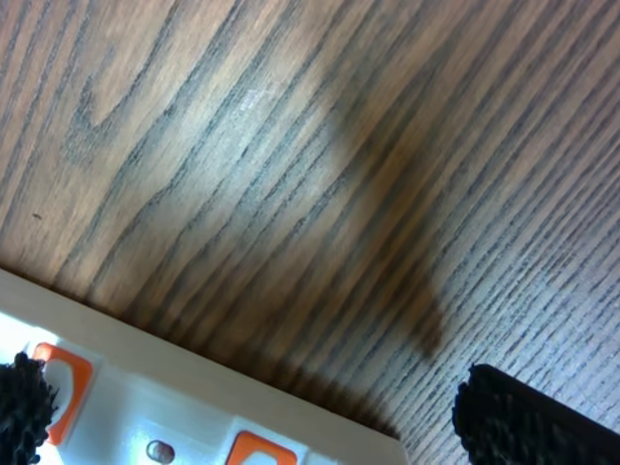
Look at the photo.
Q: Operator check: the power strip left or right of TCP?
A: The power strip lies to the gripper's left.
